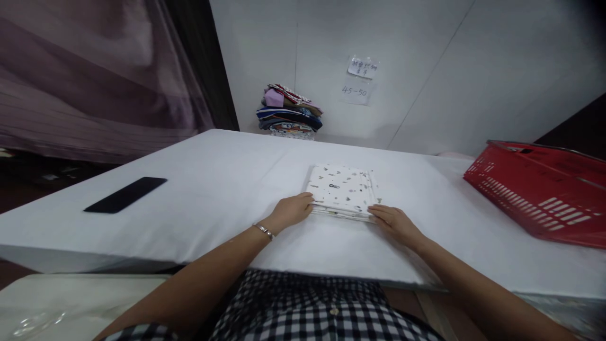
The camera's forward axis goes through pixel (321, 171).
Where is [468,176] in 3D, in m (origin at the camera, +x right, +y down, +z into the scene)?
(0.710, 0.035, 0.709)

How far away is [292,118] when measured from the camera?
39.92 inches

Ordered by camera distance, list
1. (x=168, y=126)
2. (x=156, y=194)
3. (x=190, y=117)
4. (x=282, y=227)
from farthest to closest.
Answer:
(x=190, y=117), (x=168, y=126), (x=156, y=194), (x=282, y=227)

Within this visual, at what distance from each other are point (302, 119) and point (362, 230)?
3.203ft

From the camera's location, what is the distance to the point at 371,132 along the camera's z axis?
147.5 cm

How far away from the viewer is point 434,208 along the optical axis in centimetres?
51.0

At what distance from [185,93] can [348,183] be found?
159.2 centimetres

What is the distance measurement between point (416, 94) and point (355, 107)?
49.0cm

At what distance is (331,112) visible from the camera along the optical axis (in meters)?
1.31

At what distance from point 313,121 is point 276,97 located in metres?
0.30

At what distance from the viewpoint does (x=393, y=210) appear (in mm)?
399

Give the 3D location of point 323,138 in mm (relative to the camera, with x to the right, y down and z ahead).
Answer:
(22, -439, 1504)

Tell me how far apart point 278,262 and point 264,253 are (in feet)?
0.13

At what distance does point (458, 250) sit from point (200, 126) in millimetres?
1990

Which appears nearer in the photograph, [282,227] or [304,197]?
[282,227]

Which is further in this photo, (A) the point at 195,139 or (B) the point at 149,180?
(A) the point at 195,139

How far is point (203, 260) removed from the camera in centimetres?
24.0

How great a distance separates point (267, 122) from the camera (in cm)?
105.5

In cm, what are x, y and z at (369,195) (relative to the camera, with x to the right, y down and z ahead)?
(15.7, 10.7, 48.0)

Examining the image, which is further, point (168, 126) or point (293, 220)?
point (168, 126)

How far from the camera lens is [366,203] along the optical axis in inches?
17.77

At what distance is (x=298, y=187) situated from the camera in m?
0.52

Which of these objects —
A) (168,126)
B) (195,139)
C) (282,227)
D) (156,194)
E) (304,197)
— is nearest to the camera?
(282,227)
